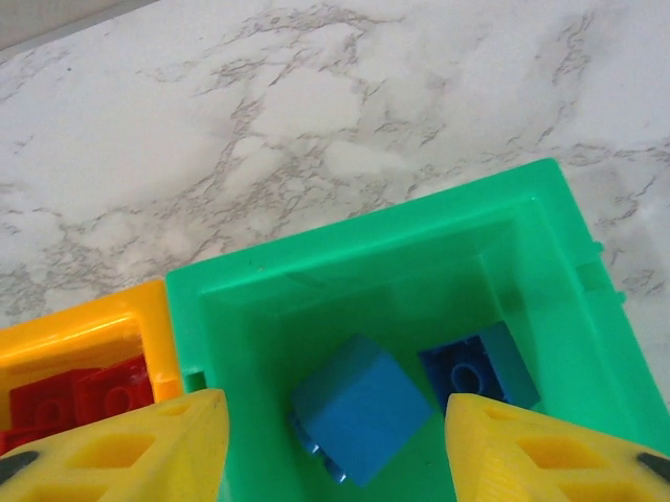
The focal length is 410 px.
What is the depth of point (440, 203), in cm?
11.8
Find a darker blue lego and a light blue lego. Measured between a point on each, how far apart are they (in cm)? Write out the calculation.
Darker blue lego: at (476, 366), depth ≈ 15.1 cm
Light blue lego: at (361, 409), depth ≈ 13.3 cm
Offset in the image plane ≈ 4.4 cm
Depth offset = 15.1 − 13.3 = 1.8 cm
Straight-line distance = √(offset in the image plane² + depth offset²) = √(4.4² + 1.8²) = 4.8 cm
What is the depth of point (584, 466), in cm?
6.6
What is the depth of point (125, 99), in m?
0.239
